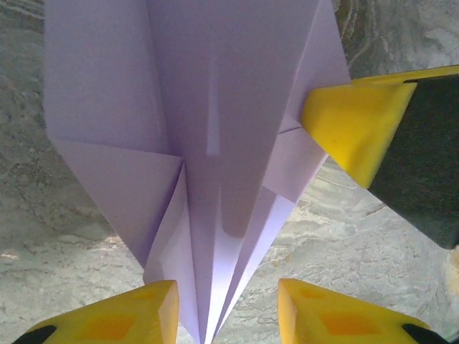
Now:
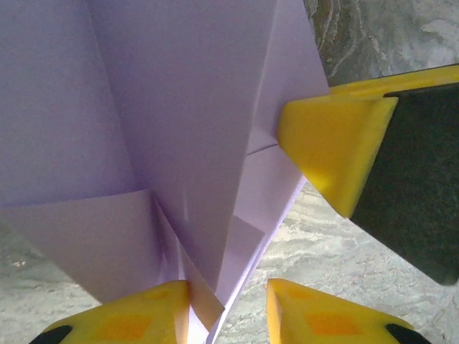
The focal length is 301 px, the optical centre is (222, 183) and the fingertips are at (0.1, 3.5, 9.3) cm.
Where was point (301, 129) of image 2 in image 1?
[328, 109]
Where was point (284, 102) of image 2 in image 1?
[311, 88]
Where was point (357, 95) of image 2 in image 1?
[378, 83]
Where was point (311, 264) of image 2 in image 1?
[316, 247]
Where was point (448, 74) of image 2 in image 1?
[455, 70]
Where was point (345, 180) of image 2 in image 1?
[367, 153]
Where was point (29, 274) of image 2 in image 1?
[71, 230]
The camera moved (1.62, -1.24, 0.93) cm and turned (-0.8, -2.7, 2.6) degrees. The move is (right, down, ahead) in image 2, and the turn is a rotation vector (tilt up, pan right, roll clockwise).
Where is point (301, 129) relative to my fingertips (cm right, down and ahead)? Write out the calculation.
In image 1: (328, 109)
Lens distortion: small
With the camera's turn undone = (328, 109) rotated by (0.8, 2.7, -2.6) degrees = (341, 98)
Parallax in x = 341 - 301 = 40 px
Pixels from centre = 341 - 222 = 119 px
Depth = (focal length * move right - pixels from centre * move ahead) / parallax = (301 * 1.62 - 119 * 0.93) / 40 = (487.62 - 110.67) / 40 = 376.95 / 40 = 9.4 cm
Right of the camera = (x - centre x) * depth / focal length = (301 - 222) * 9.4 / 301 = 2.5 cm
Down from the camera = (y - centre y) * depth / focal length = (129 - 183) * 9.4 / 301 = -1.7 cm
Offset = (right, down, depth) - fingertips = (2.5, -1.7, 9.4) - (0.1, 3.5, 9.3) = (2.4, -5.2, 0.1) cm
Is that point where the fingertips would close? no
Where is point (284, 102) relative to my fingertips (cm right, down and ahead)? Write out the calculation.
In image 1: (311, 88)
Lens distortion: small
With the camera's turn undone = (311, 88) rotated by (0.8, 2.7, -2.6) degrees = (322, 78)
Parallax in x = 322 - 284 = 38 px
Pixels from centre = 322 - 222 = 100 px
Depth = (focal length * move right - pixels from centre * move ahead) / parallax = (301 * 1.62 - 100 * 0.93) / 38 = (487.62 - 93) / 38 = 394.62 / 38 = 10.4 cm
Right of the camera = (x - centre x) * depth / focal length = (284 - 222) * 10.4 / 301 = 2.1 cm
Down from the camera = (y - centre y) * depth / focal length = (102 - 183) * 10.4 / 301 = -2.8 cm
Offset = (right, down, depth) - fingertips = (2.1, -2.8, 10.4) - (0.1, 3.5, 9.3) = (2.0, -6.3, 1.1) cm
Is that point where the fingertips would close? no
